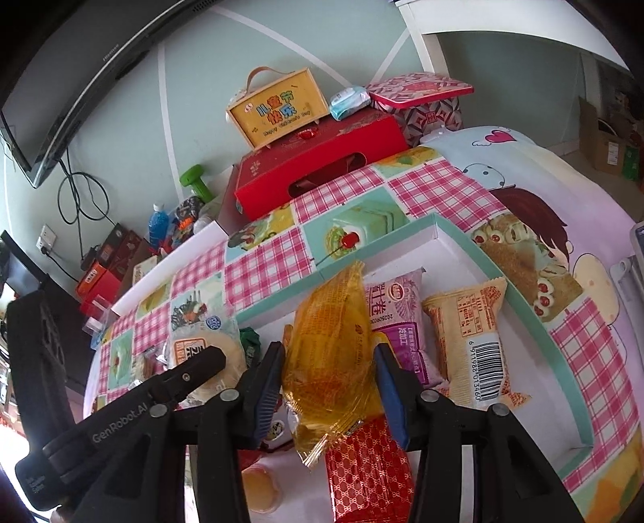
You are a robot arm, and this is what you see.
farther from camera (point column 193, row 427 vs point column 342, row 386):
point column 342, row 386
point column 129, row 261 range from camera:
58.9 cm
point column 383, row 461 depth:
12.5 cm
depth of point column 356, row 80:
49.0 cm
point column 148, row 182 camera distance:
55.4 cm
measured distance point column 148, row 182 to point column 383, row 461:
82.2 cm
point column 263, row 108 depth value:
43.3 cm
